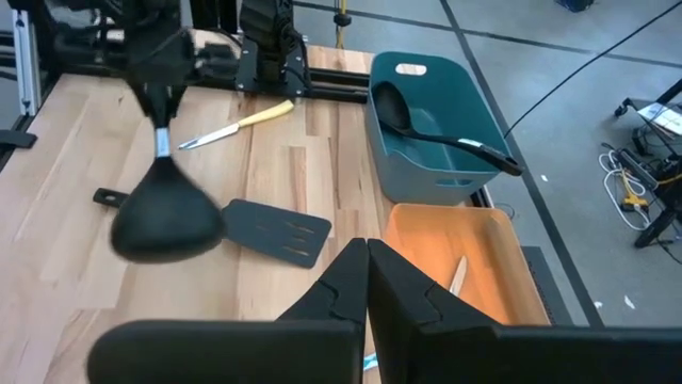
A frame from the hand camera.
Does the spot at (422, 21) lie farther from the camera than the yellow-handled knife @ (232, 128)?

Yep.

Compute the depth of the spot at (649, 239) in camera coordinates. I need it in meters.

1.755 meters.

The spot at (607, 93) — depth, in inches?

104.7 inches.

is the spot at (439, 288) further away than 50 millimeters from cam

Yep.

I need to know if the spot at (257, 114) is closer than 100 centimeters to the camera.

Yep.

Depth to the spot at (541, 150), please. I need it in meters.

2.101 meters.

